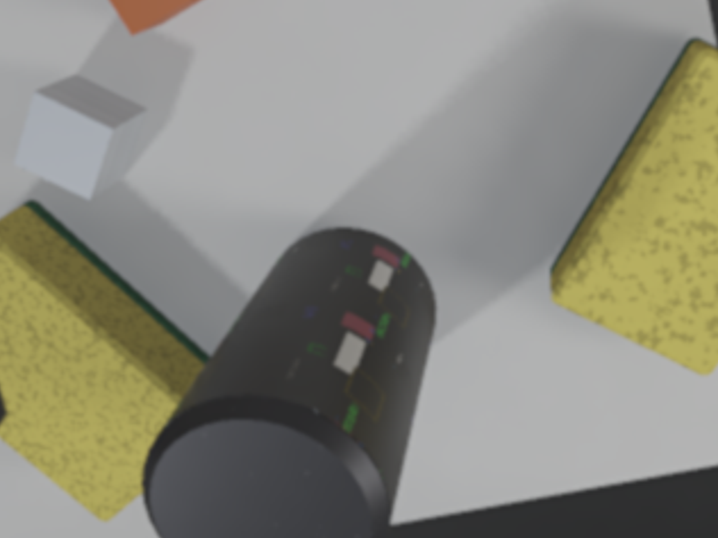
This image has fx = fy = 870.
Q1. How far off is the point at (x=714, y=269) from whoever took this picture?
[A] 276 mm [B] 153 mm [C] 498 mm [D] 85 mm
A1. [A]

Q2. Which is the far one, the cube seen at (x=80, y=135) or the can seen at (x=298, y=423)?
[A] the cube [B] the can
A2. [A]

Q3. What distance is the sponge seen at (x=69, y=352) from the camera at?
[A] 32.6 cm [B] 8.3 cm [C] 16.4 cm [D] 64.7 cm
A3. [A]

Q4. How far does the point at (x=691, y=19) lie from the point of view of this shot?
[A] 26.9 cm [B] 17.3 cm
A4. [A]

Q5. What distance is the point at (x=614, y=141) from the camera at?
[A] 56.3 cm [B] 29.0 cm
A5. [B]

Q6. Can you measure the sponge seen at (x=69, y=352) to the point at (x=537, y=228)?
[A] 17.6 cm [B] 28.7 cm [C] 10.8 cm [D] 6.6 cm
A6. [A]

